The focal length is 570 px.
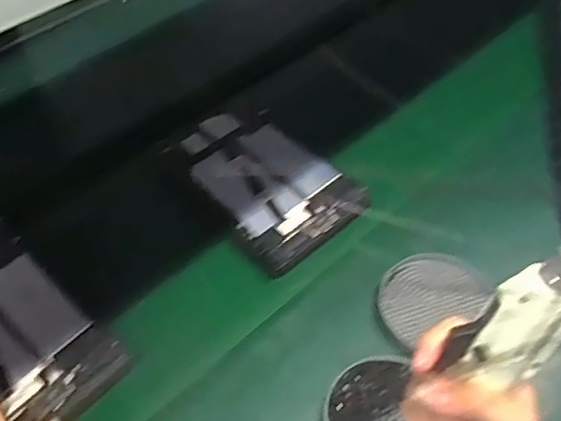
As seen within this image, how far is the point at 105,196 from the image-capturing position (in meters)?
0.66

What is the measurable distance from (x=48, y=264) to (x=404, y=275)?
38.5 cm

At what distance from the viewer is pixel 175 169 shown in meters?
0.69

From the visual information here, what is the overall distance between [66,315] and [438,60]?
3.577 ft

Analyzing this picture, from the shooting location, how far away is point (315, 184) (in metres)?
0.66

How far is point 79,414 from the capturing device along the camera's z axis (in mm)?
509

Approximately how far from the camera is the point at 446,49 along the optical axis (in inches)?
52.98

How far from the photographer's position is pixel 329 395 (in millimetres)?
511

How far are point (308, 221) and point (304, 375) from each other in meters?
0.18

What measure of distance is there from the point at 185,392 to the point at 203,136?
0.33 metres

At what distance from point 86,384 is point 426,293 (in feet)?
1.12

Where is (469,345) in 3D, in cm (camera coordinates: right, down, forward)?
(11.5, 8.2, 34.9)

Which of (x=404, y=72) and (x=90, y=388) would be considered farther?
(x=404, y=72)

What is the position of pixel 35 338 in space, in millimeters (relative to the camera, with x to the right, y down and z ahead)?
(-243, 127, 547)

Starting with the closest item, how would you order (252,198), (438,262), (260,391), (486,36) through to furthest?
1. (260,391)
2. (438,262)
3. (252,198)
4. (486,36)

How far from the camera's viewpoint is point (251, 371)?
1.708 ft

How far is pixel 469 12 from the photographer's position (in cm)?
126.9

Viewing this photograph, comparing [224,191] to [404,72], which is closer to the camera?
[224,191]

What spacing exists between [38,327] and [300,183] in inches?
12.75

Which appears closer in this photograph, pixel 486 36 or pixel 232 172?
pixel 232 172

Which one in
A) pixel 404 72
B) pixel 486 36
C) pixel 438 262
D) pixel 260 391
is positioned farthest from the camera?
pixel 404 72

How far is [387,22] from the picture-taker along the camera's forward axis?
1357 mm

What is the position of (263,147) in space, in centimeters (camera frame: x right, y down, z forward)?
(-2.1, -7.9, 70.9)
